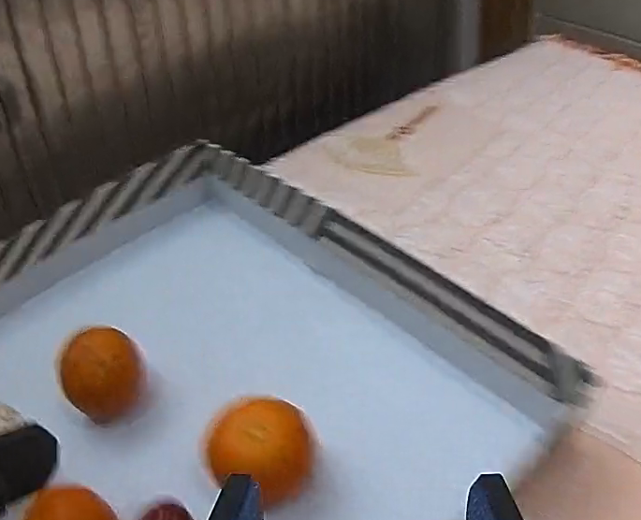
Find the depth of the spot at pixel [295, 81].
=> Approximately 0.531 meters
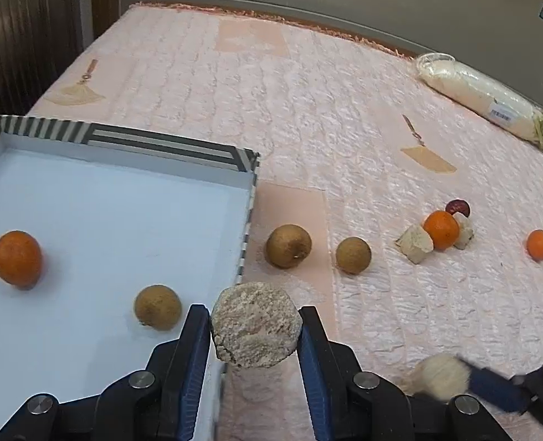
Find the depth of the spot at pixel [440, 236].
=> Approximately 0.255 meters
